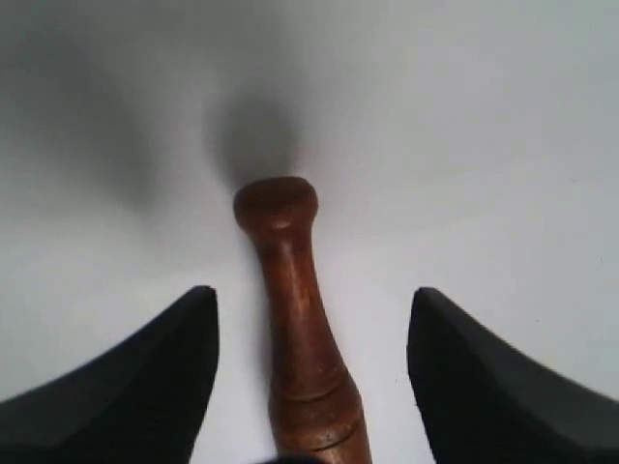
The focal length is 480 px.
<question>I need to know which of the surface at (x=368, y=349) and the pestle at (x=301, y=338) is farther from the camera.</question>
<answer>The surface at (x=368, y=349)</answer>
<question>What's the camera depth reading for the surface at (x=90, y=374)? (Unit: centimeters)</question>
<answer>7.5 centimeters</answer>
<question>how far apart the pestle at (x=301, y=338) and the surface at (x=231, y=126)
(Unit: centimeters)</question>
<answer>6.7 centimeters</answer>
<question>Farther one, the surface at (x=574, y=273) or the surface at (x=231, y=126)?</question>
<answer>The surface at (x=574, y=273)</answer>
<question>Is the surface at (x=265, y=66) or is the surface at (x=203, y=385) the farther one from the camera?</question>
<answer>The surface at (x=265, y=66)</answer>
